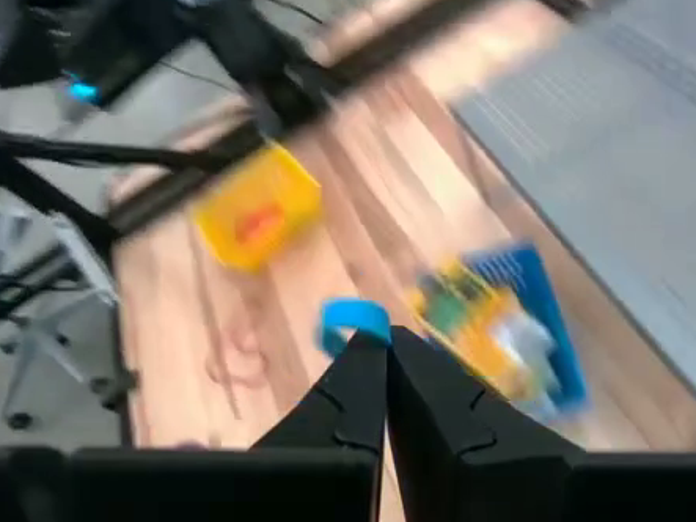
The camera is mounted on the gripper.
Q1. How broad is the yellow bin at 260,206? Measure in metres. Digits only.
A1. 0.157

Q2. What's the spatial distance between the yellow bin at 260,206 and the blue bin at 511,264? Measure in metres. Digits only.
A2. 0.367

Q3. How far does the camera sit from the yellow bin at 260,206? Measure in metres. Digits only.
A3. 0.712

